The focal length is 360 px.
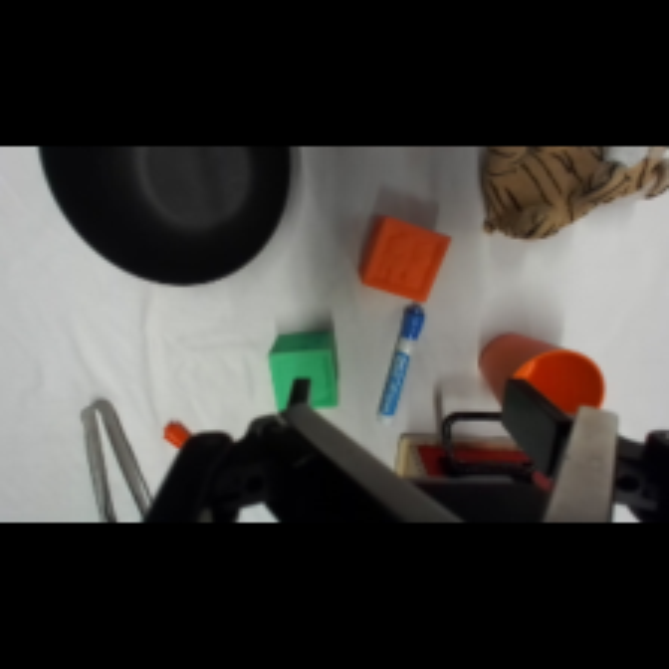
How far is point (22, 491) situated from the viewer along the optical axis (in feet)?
1.357

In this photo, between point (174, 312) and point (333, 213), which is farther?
point (174, 312)

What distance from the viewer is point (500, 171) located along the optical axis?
284mm

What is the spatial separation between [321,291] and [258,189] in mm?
104

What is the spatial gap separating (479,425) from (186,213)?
359mm

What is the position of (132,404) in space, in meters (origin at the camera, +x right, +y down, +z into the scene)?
(-0.214, 0.069, 0.380)

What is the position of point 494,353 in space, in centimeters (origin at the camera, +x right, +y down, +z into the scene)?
(14.9, 1.4, 34.0)

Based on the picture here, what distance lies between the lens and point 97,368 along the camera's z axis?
36.8 centimetres

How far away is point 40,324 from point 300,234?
0.885 feet

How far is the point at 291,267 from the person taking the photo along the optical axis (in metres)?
0.337

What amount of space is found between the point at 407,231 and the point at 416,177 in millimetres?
69

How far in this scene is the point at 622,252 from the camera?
13.16 inches

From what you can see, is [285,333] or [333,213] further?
[285,333]

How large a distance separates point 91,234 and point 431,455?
1.185 feet

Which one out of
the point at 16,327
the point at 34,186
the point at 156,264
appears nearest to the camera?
the point at 156,264

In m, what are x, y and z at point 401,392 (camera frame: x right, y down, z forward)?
(0.069, 0.056, 0.377)

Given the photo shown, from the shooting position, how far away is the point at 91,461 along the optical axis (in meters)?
0.386

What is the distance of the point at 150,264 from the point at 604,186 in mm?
330

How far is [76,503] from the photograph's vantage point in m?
0.419

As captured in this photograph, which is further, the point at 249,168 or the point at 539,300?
the point at 539,300

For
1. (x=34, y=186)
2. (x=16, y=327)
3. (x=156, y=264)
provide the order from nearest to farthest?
(x=156, y=264) < (x=34, y=186) < (x=16, y=327)

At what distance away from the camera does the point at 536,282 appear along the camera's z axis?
1.124 ft

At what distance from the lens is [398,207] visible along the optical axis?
32.2 cm
